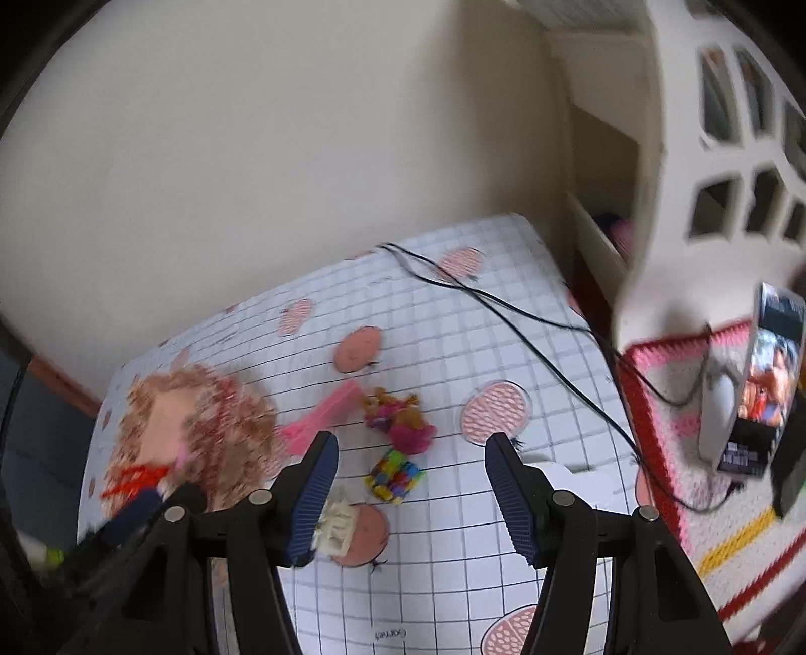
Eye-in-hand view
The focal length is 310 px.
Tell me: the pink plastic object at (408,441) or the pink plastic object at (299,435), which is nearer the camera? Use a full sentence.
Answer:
In this photo, of the pink plastic object at (408,441) and the pink plastic object at (299,435), the one closer to the camera is the pink plastic object at (408,441).
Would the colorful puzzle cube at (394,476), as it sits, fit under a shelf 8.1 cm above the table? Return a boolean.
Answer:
true
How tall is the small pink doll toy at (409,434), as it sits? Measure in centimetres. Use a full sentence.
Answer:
As it sits, the small pink doll toy at (409,434) is 3.9 cm tall.
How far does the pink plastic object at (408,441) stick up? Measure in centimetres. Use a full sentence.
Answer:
The pink plastic object at (408,441) stands 3.7 cm high.
